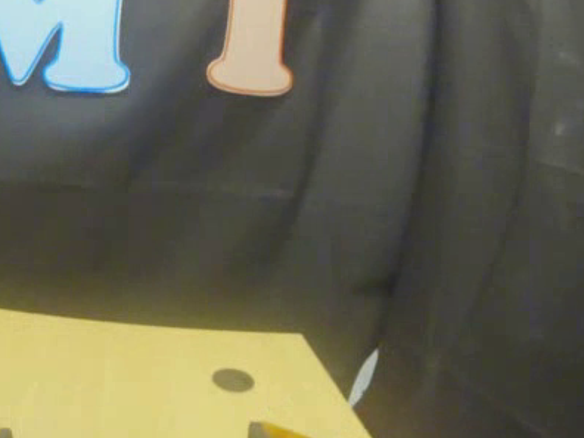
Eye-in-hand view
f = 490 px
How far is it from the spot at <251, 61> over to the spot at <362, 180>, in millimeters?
around 298 millimeters
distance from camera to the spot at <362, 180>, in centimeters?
around 82.3 centimeters
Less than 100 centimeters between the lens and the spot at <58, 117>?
yes
